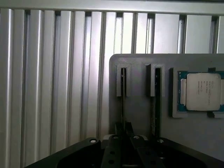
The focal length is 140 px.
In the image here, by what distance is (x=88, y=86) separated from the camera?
0.586 ft

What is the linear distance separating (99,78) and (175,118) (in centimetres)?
10.6

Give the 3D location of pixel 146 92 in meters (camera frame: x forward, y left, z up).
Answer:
(0.167, -0.042, -0.008)

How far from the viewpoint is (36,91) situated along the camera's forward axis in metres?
0.180

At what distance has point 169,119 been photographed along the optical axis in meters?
0.167

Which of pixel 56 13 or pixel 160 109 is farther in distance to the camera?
pixel 56 13

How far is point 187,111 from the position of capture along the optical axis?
0.544 feet

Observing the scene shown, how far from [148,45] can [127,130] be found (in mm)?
108

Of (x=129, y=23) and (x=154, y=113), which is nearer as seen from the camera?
(x=154, y=113)

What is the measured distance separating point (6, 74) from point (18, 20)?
72 mm

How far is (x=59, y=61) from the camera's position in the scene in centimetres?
18.0

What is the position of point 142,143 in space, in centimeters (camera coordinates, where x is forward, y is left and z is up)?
(9.9, -2.2, -4.2)

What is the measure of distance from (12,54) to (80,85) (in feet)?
0.329

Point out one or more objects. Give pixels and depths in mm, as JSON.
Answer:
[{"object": "grey holder", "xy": [138, 105], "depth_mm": 168}, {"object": "processor", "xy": [201, 91], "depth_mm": 151}, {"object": "ram", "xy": [122, 106], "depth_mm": 157}, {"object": "ribbed desk", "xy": [52, 87], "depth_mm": 180}]

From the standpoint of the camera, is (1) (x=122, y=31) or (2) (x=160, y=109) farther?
(1) (x=122, y=31)

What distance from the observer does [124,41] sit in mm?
175

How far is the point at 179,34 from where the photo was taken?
0.174 metres

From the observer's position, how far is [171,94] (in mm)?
165
